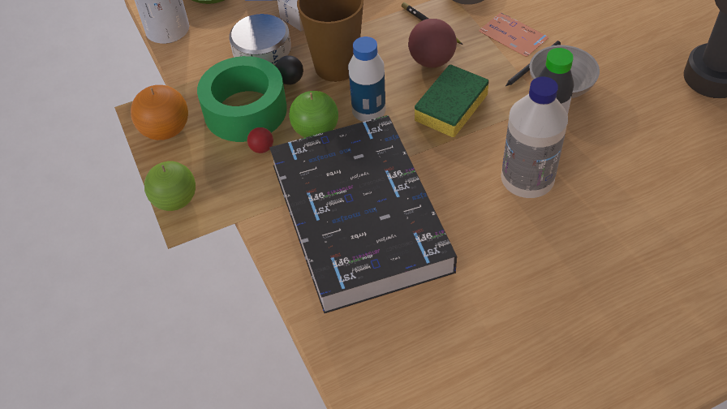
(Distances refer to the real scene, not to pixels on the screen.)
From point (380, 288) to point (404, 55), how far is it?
39.7cm

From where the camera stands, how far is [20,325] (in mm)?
1781

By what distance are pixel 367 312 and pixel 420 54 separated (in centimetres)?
38.5

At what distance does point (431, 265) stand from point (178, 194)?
31.4cm

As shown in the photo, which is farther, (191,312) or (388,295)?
(191,312)

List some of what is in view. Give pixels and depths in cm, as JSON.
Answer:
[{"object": "can", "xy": [260, 37], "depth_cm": 115.0}, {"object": "ball", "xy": [290, 69], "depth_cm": 110.9}, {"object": "bottle", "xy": [367, 80], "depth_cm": 103.0}, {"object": "card", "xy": [514, 34], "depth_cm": 118.1}]

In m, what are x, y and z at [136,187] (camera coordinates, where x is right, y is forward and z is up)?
(-0.555, 2.006, 0.043)

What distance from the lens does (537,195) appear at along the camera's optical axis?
39.28 inches

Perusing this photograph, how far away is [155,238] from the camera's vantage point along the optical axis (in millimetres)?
1909

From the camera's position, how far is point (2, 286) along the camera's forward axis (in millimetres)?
1845

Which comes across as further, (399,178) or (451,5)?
(451,5)

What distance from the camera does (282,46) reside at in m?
1.148

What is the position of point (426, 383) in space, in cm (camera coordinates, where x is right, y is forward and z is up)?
(6.6, 85.9, -18.8)

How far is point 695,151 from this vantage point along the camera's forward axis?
1034mm

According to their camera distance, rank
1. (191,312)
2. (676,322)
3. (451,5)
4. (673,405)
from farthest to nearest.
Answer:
(191,312), (451,5), (676,322), (673,405)

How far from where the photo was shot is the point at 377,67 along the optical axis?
102.6 cm

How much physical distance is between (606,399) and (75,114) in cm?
172.7

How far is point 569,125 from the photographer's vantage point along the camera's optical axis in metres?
1.071
